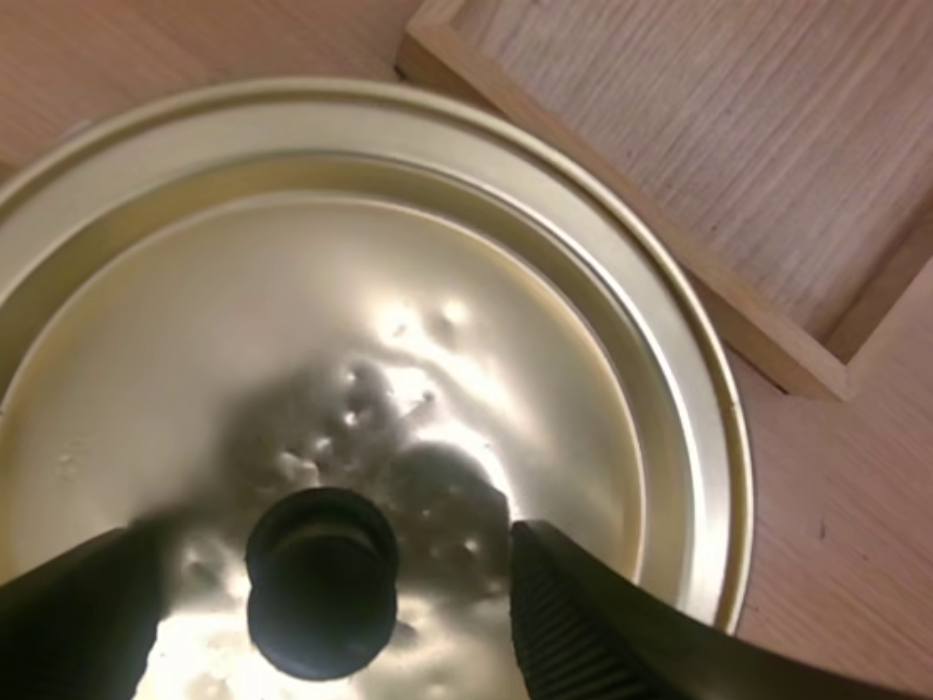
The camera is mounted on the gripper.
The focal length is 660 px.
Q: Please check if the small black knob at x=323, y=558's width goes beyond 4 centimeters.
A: No
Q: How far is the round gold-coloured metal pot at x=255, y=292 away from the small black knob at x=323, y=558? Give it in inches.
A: 2.2 inches
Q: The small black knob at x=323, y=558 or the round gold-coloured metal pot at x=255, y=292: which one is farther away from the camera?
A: The round gold-coloured metal pot
